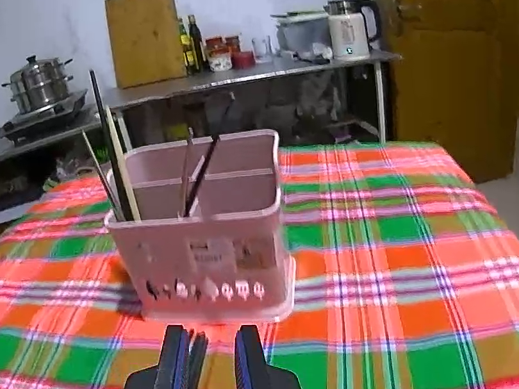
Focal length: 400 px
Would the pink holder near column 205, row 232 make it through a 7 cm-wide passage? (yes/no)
no

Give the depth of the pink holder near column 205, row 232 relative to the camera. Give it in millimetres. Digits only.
307

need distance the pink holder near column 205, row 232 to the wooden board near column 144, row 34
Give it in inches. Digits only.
62.0

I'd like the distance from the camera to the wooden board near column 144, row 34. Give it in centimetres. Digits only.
156.9

